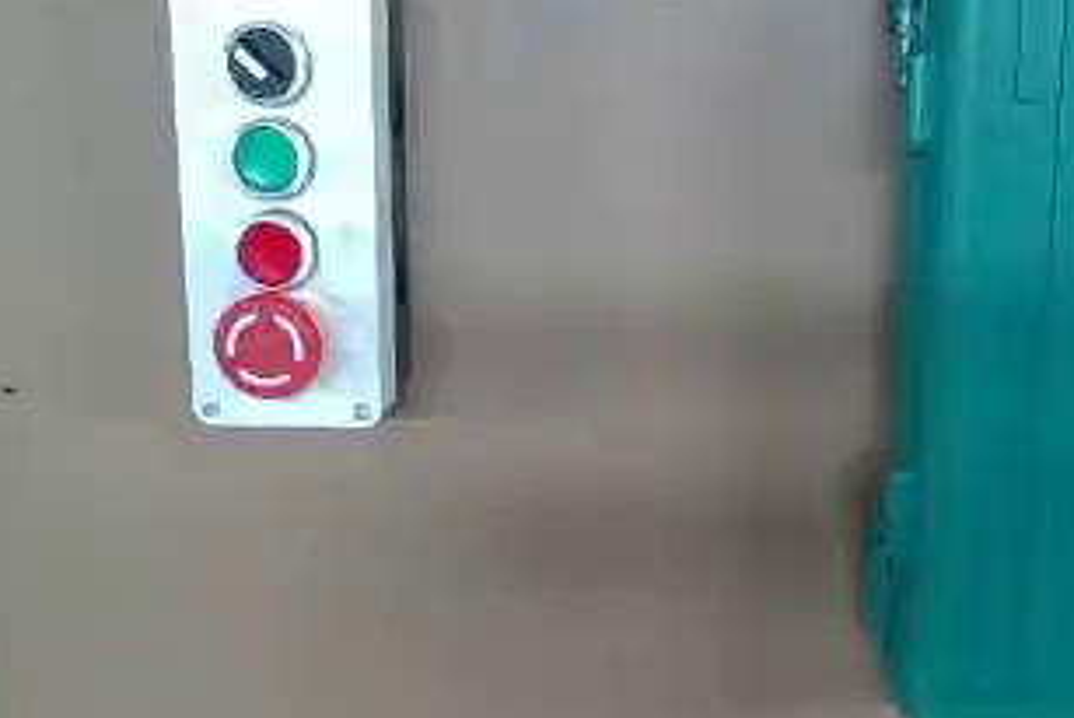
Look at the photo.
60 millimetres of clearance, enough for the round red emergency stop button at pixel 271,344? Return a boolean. True
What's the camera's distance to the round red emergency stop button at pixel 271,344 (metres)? 0.484 metres
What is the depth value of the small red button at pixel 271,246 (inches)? 19.1 inches
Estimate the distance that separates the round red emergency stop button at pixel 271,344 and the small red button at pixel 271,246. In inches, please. 1.4 inches
